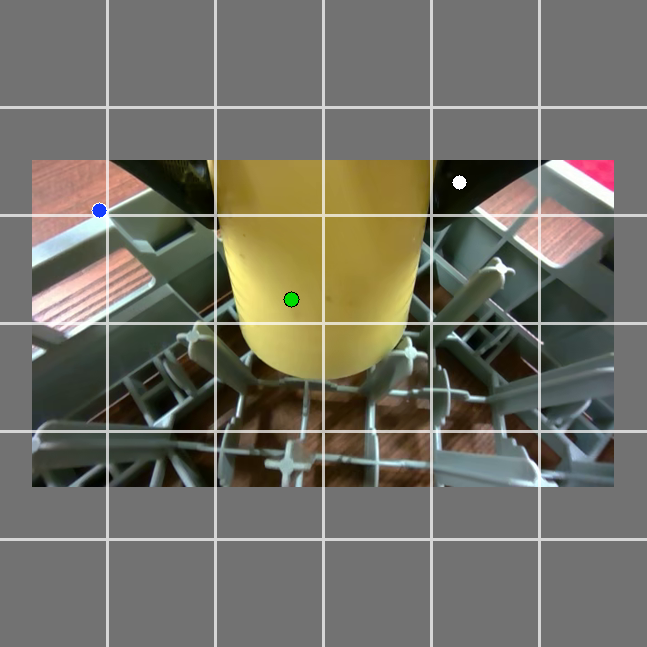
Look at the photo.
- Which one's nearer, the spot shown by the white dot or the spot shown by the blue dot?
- the spot shown by the white dot
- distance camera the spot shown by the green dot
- 8.6 centimetres
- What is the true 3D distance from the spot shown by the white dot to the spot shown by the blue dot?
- 28.5 centimetres
